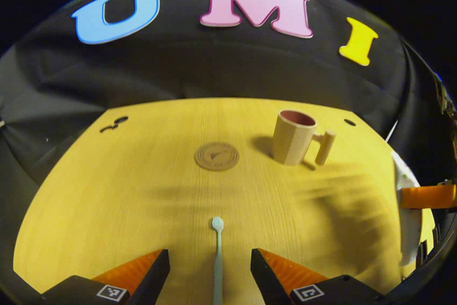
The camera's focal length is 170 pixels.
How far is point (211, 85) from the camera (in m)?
0.53
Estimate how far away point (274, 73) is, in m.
0.46
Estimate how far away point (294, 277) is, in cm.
9.0
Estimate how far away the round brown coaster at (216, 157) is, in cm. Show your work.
True span ≈ 9.4 cm
Edges: (194, 156), (238, 156)
Span in the image = 238 - 194 = 44 px
Depth = focal length · true span / span in the image = 170 · 9.4 / 44 = 36.3 cm
